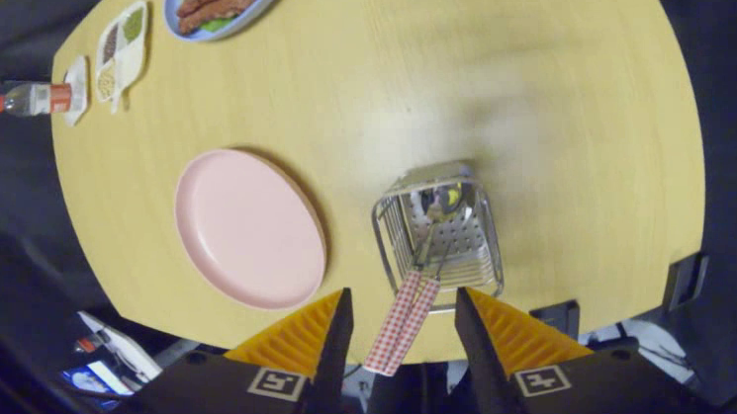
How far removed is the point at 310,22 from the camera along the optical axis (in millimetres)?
267

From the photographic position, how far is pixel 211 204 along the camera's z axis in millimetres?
355

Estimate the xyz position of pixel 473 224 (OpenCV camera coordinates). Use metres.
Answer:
(0.096, 0.021, 0.283)

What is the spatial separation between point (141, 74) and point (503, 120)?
489 mm

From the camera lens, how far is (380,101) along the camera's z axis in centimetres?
27.5

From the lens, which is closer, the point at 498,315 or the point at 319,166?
the point at 498,315

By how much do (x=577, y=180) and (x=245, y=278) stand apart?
0.39m

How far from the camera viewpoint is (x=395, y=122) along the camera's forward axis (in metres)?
0.28

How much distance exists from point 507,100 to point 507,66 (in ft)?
0.12

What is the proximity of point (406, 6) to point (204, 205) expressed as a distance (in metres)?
0.34

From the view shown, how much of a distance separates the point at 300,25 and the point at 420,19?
126 millimetres

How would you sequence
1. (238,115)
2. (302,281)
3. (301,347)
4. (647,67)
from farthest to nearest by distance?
1. (302,281)
2. (238,115)
3. (647,67)
4. (301,347)

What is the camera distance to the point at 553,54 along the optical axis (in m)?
0.22

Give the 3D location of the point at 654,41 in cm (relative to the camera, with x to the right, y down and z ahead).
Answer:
(28.5, -17.6, 17.4)

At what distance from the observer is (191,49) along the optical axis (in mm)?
311

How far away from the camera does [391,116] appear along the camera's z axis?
27.7 centimetres

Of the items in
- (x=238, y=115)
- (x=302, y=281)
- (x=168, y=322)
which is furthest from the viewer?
(x=168, y=322)

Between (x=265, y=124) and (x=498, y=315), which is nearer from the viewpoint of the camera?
(x=498, y=315)

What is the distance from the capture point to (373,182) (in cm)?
30.1

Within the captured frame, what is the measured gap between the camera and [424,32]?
0.799ft

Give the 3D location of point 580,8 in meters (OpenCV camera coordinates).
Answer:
(0.198, -0.208, 0.191)

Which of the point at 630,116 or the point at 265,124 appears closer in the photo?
the point at 630,116

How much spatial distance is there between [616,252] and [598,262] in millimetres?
23
